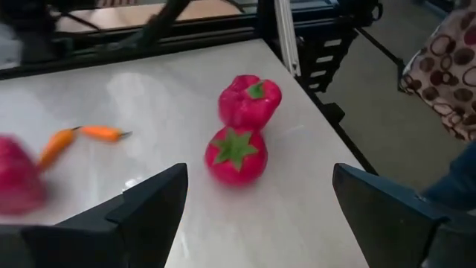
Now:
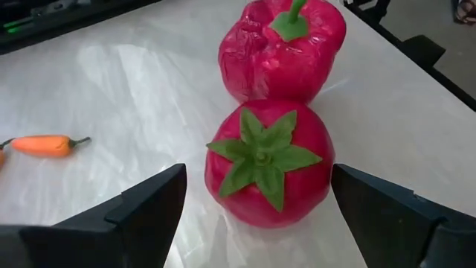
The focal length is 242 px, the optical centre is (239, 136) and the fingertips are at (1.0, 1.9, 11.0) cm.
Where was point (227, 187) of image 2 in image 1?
[216, 161]
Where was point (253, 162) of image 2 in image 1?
[229, 151]
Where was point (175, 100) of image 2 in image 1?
[186, 117]
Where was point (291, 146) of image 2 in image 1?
[248, 145]
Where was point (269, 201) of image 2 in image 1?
[235, 168]
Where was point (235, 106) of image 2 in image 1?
[221, 126]
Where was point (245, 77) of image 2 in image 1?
[230, 113]
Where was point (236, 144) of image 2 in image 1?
[222, 142]
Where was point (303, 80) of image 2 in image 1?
[257, 119]
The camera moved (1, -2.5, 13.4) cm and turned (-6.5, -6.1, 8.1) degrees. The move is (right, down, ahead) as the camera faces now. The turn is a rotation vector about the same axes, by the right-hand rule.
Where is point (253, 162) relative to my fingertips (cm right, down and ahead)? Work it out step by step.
In image 1: (229, 151)
Lens distortion: small
With the camera's turn undone = (229, 151) rotated by (6.5, 6.1, -8.1) degrees = (255, 123)
Shift in y = 123 - 162 = -39 px
Pixels from centre = 123 - 136 = -13 px
Depth = (focal length * move down - pixels from centre * move ahead) / shift = (242 * (-2.5) - (-13) * 13.4) / (-39) = (-605 - (-174.2)) / (-39) = -430.8 / (-39) = 11.0 cm
Right of the camera = (x - centre x) * depth / focal length = (253 - 239) * 11.0 / 242 = 0.6 cm
Down from the camera = (y - centre y) * depth / focal length = (162 - 136) * 11.0 / 242 = 1.2 cm
Offset = (right, down, depth) - fingertips = (0.6, 1.2, 11.0) - (1.0, 1.9, 11.0) = (-0.4, -0.7, 0.0) cm
Between the fingers? yes
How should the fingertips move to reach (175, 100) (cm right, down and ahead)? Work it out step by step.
In image 1: (186, 117)
Lens distortion: small
With the camera's turn undone = (186, 117) rotated by (6.5, 6.1, -8.1) degrees = (208, 96)
Shift in x = 208 - 175 = 33 px
Pixels from centre = 208 - 239 = -31 px
Depth = (focal length * move right - pixels from centre * move ahead) / shift = (242 * 1 - (-31) * 13.4) / 33 = (242 - (-415.4)) / 33 = 657.4 / 33 = 19.9 cm
Right of the camera = (x - centre x) * depth / focal length = (175 - 239) * 19.9 / 242 = -5.3 cm
Down from the camera = (y - centre y) * depth / focal length = (100 - 136) * 19.9 / 242 = -3.0 cm
Offset = (right, down, depth) - fingertips = (-5.3, -3.0, 19.9) - (1.0, 1.9, 11.0) = (-6.3, -4.9, 8.9) cm
Between the fingers? no
